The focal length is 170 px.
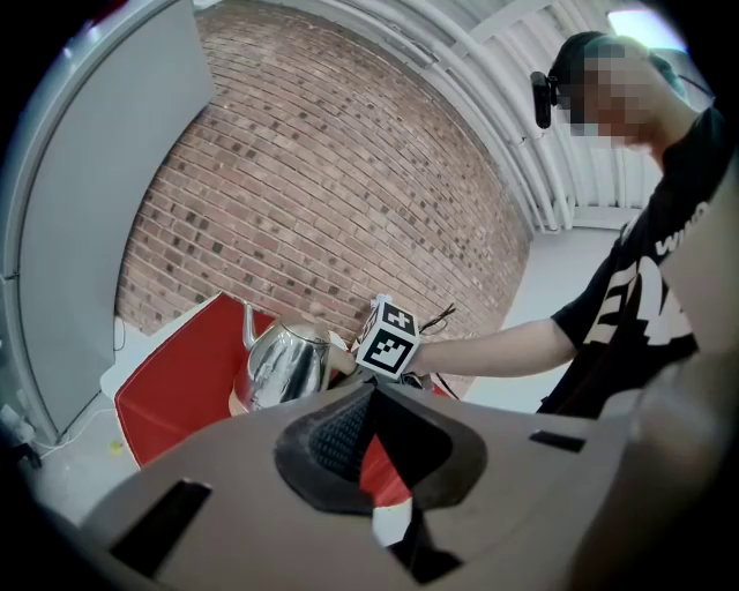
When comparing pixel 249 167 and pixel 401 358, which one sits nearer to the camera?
pixel 401 358

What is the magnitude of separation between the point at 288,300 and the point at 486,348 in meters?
0.754

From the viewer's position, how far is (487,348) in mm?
212

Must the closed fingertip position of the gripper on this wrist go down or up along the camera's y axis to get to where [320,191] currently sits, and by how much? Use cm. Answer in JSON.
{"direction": "up", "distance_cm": 51.9}

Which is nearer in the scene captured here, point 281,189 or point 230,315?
point 230,315

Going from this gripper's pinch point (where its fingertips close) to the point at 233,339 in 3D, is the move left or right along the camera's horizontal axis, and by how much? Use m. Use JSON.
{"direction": "left", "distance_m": 0.408}

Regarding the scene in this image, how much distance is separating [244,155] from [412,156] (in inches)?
33.83

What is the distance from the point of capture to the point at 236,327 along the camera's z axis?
48.7 cm

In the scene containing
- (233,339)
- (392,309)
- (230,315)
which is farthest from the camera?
(230,315)

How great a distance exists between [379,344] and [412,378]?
0.107m

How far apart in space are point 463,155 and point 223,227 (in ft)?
5.008

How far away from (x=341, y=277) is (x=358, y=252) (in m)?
0.149

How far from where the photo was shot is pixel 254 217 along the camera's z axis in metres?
0.613

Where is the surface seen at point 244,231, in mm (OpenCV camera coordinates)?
(-525, -265, 609)

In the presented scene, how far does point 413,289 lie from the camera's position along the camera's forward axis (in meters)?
1.005

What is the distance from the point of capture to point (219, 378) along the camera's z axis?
0.283 m

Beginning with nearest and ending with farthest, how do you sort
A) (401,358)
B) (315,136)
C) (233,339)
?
1. (401,358)
2. (233,339)
3. (315,136)

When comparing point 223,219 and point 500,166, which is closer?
point 223,219

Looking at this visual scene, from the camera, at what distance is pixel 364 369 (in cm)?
25.0

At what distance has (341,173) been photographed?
2.331ft

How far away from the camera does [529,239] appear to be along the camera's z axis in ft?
5.100

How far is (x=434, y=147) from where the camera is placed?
86.8 cm

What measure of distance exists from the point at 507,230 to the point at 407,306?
128.8cm

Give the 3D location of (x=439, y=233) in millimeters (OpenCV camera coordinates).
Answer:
(424, -379, 1003)

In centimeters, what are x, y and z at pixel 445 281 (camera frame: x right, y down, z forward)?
(49.2, -9.2, 109.8)

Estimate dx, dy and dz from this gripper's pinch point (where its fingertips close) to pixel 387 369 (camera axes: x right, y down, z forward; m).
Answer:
(0.015, 0.049, 0.116)

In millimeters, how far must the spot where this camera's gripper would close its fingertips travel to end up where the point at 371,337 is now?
108
